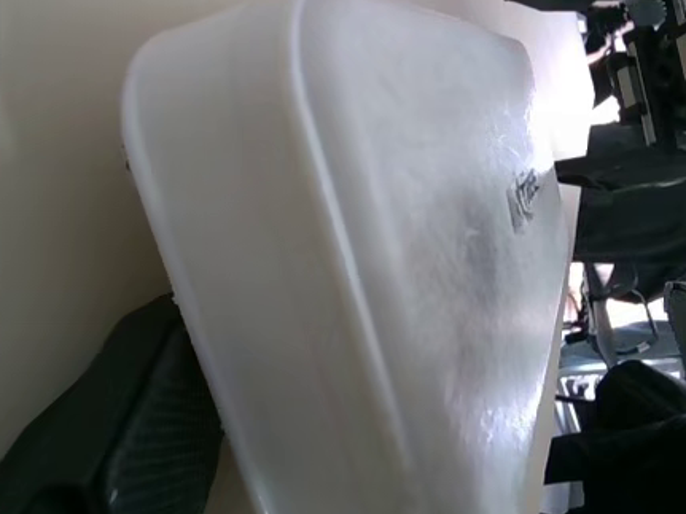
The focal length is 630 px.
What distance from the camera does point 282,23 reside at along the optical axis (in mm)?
67

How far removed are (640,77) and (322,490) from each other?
0.804ft

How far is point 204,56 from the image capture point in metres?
0.070

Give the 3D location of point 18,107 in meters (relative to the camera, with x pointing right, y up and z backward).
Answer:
(-0.041, 0.019, -0.084)

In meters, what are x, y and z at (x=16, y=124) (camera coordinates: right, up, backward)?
(-0.041, 0.017, -0.084)

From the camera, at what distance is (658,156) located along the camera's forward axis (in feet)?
0.835

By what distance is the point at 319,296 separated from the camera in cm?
6.7

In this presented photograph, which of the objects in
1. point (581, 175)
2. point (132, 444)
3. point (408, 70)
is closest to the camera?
point (132, 444)

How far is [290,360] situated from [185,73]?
33 millimetres

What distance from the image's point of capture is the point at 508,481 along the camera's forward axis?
91 millimetres

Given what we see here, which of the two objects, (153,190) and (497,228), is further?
(497,228)

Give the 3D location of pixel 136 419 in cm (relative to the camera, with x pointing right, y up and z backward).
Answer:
(-2.1, -1.7, -6.6)

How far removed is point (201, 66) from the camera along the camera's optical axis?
6.9 cm

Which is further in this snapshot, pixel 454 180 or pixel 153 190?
pixel 454 180

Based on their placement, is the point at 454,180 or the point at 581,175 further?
the point at 581,175

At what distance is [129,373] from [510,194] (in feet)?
0.290

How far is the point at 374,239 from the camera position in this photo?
68mm

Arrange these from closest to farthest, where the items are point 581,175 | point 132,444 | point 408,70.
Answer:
point 132,444
point 408,70
point 581,175

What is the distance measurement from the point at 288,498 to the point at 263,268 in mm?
29

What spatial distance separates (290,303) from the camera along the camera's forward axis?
68mm

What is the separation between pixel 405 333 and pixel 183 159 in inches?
1.20

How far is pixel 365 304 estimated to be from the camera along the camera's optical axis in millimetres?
66
